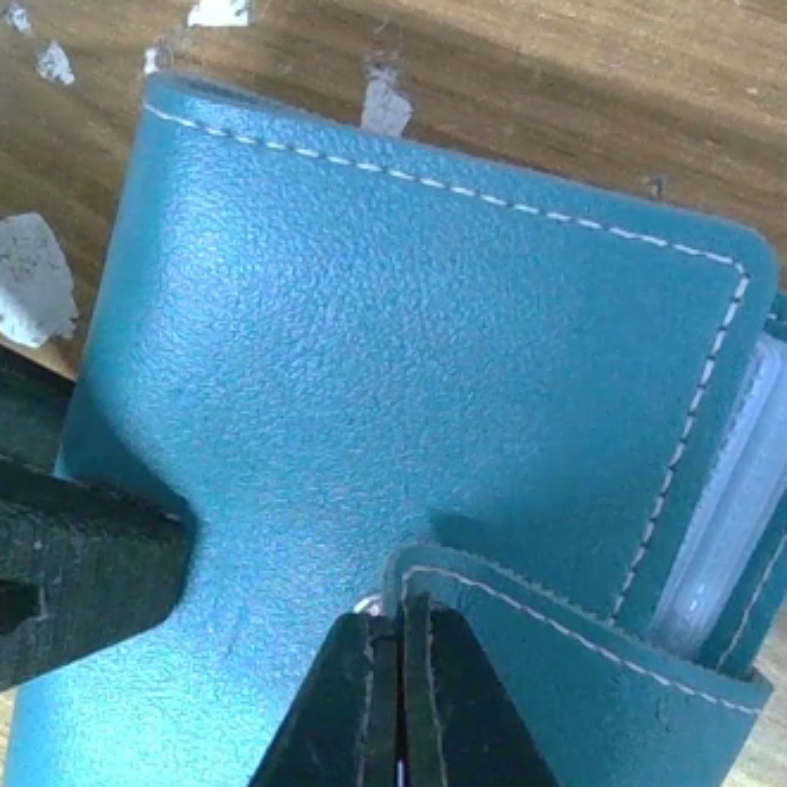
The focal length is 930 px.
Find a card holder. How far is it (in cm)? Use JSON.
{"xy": [405, 369], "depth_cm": 9.4}
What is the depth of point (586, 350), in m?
0.09
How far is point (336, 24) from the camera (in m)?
0.11
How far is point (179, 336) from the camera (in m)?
0.10
